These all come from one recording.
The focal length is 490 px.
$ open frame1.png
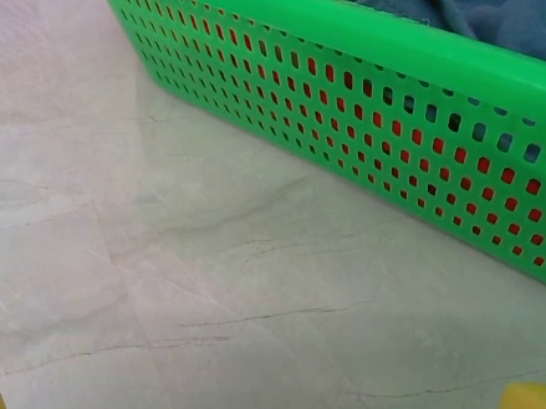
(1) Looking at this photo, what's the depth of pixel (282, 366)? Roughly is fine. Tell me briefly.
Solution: Estimated at 168 millimeters.
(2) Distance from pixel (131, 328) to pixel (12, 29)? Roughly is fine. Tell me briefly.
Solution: Around 282 millimeters, point to point.
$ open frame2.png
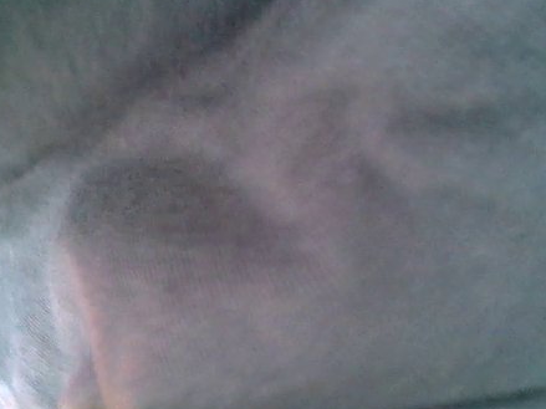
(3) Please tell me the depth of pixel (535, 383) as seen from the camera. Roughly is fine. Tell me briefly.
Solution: The depth is 62 millimeters.
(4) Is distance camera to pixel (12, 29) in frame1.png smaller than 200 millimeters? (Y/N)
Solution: N
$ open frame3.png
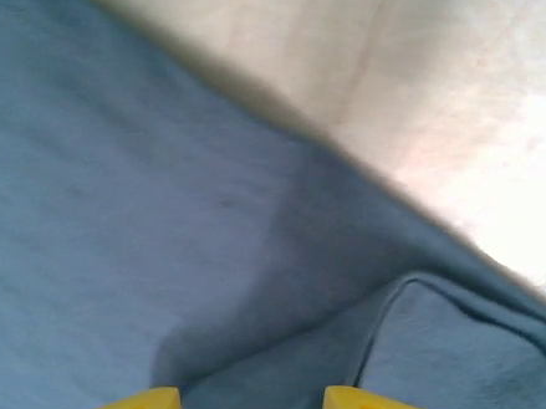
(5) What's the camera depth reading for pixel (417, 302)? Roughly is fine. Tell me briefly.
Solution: That's 126 millimeters.
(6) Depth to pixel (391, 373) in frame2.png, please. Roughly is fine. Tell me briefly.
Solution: Maybe 63 millimeters.
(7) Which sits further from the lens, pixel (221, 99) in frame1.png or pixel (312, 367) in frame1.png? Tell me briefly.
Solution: Farther: pixel (221, 99) in frame1.png
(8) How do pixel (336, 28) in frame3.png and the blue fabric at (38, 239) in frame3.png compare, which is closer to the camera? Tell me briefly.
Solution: That would be pixel (336, 28) in frame3.png.
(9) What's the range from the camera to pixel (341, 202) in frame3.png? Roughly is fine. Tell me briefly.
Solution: 121 millimeters or so.
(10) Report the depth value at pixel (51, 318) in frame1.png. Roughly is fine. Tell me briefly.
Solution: Its depth is about 185 millimeters.
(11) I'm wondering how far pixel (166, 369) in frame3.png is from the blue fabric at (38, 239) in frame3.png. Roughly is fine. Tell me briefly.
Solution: I'd say 73 millimeters.
